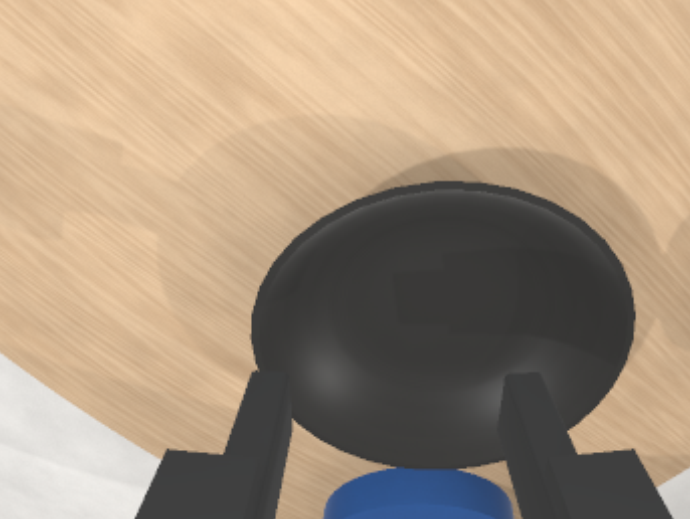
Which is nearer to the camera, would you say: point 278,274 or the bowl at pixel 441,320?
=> Point 278,274.
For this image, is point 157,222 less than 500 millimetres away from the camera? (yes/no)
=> Yes.
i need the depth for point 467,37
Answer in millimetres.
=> About 176 millimetres.
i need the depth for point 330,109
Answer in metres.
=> About 0.195 metres.
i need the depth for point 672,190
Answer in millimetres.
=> About 198 millimetres.
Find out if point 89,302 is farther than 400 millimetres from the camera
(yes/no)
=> No.
